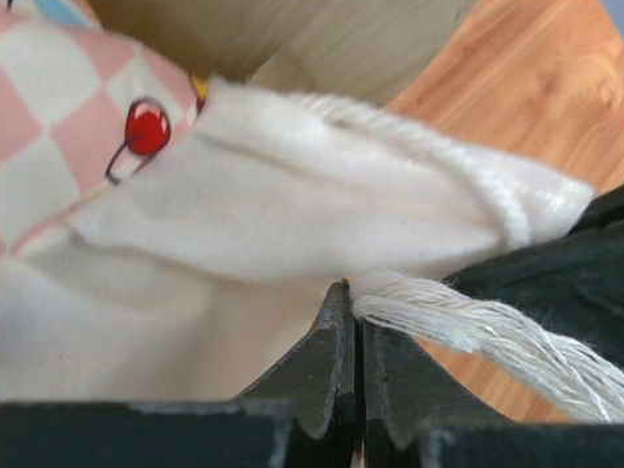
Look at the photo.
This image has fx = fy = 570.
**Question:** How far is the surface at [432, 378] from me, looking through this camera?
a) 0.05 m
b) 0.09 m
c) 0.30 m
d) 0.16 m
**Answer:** b)

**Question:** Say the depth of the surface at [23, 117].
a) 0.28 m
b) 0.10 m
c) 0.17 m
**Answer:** b)

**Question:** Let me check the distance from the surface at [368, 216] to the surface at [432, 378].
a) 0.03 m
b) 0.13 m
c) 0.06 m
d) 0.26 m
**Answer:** c)

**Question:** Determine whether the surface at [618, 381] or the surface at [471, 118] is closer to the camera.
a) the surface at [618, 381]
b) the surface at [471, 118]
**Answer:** a)

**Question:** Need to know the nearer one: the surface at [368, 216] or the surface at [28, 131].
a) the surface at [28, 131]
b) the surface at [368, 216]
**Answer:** a)

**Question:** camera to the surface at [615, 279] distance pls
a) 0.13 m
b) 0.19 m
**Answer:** a)

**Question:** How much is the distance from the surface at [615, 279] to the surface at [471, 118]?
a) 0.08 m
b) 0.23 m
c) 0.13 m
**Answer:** b)

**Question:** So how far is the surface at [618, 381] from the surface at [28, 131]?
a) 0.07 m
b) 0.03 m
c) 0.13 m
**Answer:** c)

